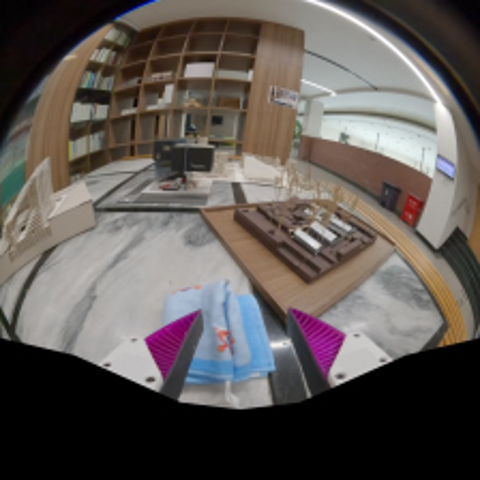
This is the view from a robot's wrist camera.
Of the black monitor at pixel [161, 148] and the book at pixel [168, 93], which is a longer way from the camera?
book
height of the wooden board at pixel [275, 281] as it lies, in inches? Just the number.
0.8
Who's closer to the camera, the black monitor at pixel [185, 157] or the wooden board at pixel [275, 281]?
wooden board
